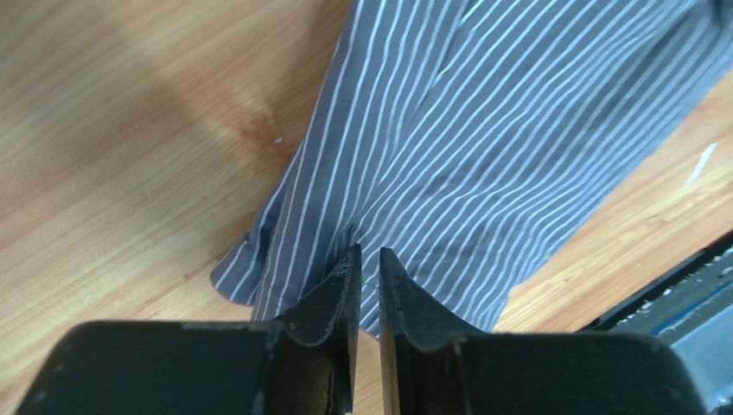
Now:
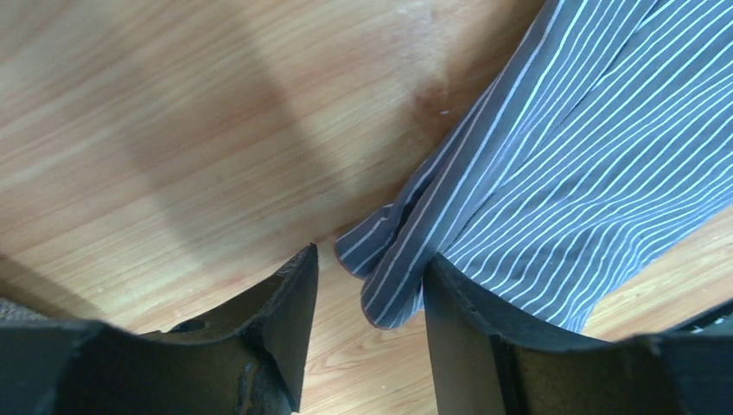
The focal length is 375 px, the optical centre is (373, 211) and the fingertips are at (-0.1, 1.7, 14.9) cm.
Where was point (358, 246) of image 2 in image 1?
[228, 273]
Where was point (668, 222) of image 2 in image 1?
[563, 207]
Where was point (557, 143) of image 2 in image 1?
[413, 142]
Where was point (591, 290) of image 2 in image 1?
[490, 284]
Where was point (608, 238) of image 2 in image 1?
[505, 230]
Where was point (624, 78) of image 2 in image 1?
[464, 72]
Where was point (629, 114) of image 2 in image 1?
[480, 106]
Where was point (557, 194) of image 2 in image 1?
[428, 190]
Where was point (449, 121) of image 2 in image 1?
[287, 148]
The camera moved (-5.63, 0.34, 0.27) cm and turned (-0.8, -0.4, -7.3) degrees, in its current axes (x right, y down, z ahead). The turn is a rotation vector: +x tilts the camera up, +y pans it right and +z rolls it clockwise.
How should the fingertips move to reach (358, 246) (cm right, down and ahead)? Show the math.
Same point in image 1: (228, 273)
Lens distortion: small
Without the rotation = (228, 273) rotated by (0.8, 0.4, 7.3) degrees = (225, 249)
Parallax in x = 225 - 358 = -133 px
Pixels from centre = 225 - 373 = -148 px
Depth = (focal length * move right - pixels from centre * move ahead) / parallax = (375 * (-5.63) - (-148) * 0.27) / (-133) = (-2111.25 - (-39.96)) / (-133) = -2071.29 / (-133) = 15.6 cm
Right of the camera = (x - centre x) * depth / focal length = (358 - 373) * 15.6 / 375 = -0.6 cm
Down from the camera = (y - centre y) * depth / focal length = (246 - 211) * 15.6 / 375 = 1.5 cm
From the fingertips = (right, down, depth) - fingertips = (-0.6, 1.5, 15.6) - (-0.1, 1.7, 14.9) = (-0.5, -0.2, 0.7) cm
Would closing now pinch that exact spot? maybe
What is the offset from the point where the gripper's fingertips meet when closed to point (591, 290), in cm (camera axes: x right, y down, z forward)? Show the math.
Same point in image 1: (490, 284)
Lens distortion: small
Without the rotation = (490, 284) rotated by (0.8, 0.4, 7.3) degrees = (483, 293)
Parallax in x = 483 - 591 = -108 px
Pixels from centre = 483 - 373 = 110 px
Depth = (focal length * move right - pixels from centre * move ahead) / parallax = (375 * (-5.63) - 110 * 0.27) / (-108) = (-2111.25 - 29.7) / (-108) = -2140.95 / (-108) = 19.8 cm
Right of the camera: about 11.7 cm
Down from the camera: about 4.2 cm
From the fingertips = (right, down, depth) - fingertips = (11.7, 4.2, 19.8) - (-0.1, 1.7, 14.9) = (11.8, 2.5, 4.9) cm
Would closing now pinch that exact spot? no
